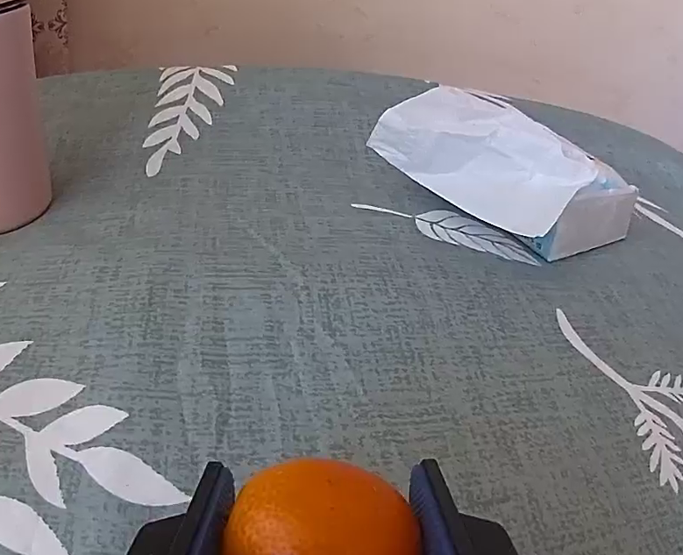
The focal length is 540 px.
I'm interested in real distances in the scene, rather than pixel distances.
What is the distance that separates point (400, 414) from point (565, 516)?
0.240ft

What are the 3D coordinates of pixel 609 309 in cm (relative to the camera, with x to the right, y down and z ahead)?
(14.5, 1.4, 26.7)

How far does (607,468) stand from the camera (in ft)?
0.602

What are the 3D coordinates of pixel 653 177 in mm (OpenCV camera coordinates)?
(291, -100, 440)

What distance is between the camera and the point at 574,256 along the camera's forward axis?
0.997 ft

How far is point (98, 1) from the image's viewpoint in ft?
2.772

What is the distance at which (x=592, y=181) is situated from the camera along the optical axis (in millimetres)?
277

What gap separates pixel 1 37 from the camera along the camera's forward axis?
21.7 centimetres

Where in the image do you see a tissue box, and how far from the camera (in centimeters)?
(512, 185), 28.0 centimeters

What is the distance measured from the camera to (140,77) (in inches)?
16.61

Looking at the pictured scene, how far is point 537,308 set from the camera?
0.257 metres

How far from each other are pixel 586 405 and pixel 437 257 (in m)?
0.110

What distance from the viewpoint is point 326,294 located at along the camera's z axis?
0.807 feet

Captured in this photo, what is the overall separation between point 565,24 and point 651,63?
0.259 metres

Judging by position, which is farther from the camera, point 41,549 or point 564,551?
point 564,551

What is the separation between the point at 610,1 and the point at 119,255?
45.51 inches

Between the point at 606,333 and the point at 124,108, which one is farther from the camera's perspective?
the point at 124,108
